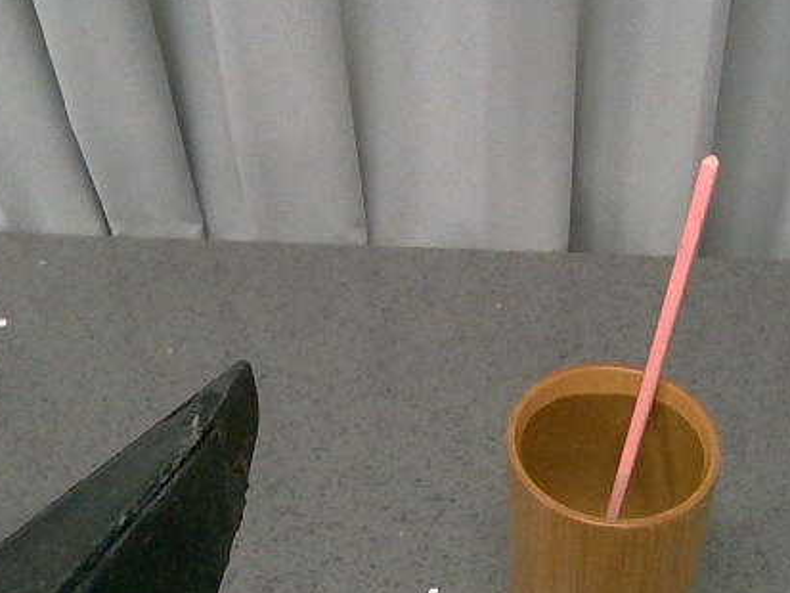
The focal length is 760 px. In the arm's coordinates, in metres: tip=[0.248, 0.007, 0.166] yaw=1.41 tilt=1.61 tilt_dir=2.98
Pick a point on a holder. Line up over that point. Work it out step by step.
Holder: pixel (609, 549)
Spot straight below the gripper: below the image
Error right in the image ≈ 0.029 m
Error up in the image ≈ 0.105 m
Image right, in the arm's axes = (cos(yaw), sin(yaw)) = (cos(1.41), sin(1.41)) = (0.160, 0.987)
Image up, in the arm's axes = (-sin(yaw), cos(yaw)) = (-0.987, 0.160)
Move = error right × image right + error up × image up = 0.029 × (0.160, 0.987) + 0.105 × (-0.987, 0.160) = (-0.099, 0.045) m
New position = tip + move = (0.248, 0.007) + (-0.099, 0.045) = (0.149, 0.052) m
Distance to move = √((-0.099)² + 0.045²) = 0.109 m
Lined up before moving (within 0.02 m)? 0.109 ≥ 0.02, so no
